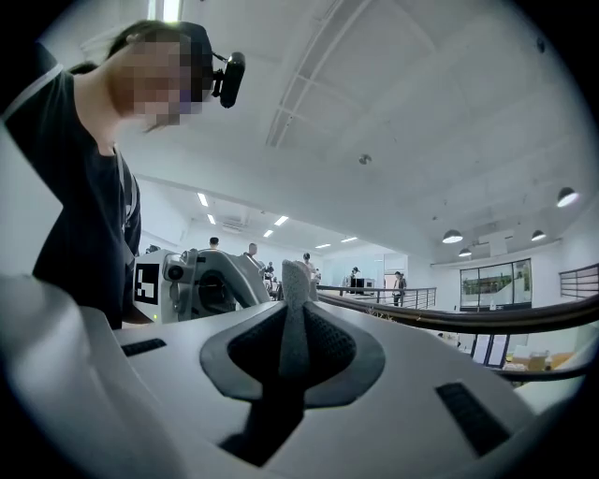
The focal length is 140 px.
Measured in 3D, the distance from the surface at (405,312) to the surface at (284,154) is 2.94 m.
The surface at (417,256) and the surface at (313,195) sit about 4.61 m from each other.
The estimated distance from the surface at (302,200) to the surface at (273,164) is 0.89 m.
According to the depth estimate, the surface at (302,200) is 2.63 m from the camera.
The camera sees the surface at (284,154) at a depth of 2.60 m.
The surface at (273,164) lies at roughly 2.49 m from the camera.
